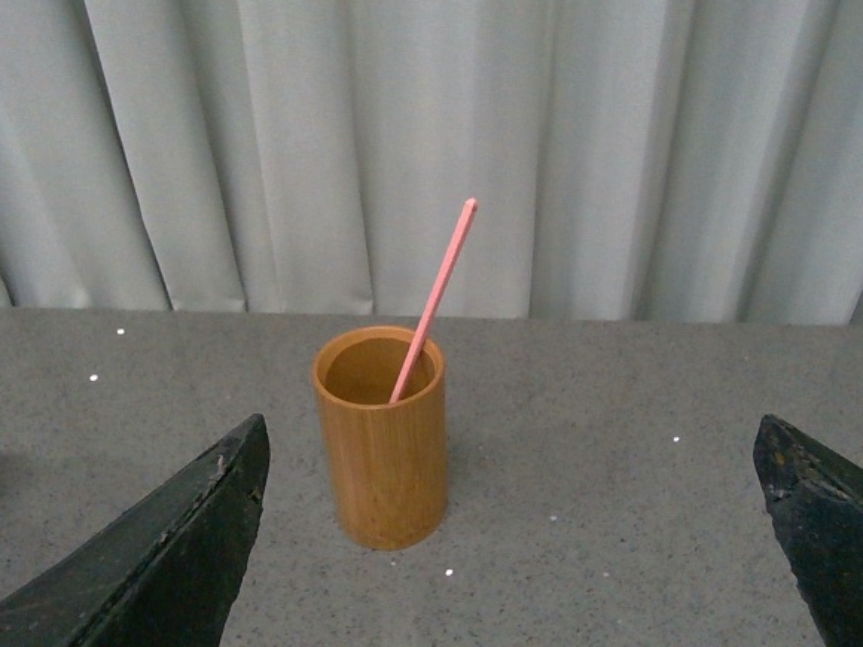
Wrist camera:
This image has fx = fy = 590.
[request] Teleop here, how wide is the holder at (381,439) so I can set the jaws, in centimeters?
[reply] 7.7 cm
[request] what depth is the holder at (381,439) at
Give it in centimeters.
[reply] 34.5 cm
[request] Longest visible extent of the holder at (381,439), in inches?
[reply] 5.8 in
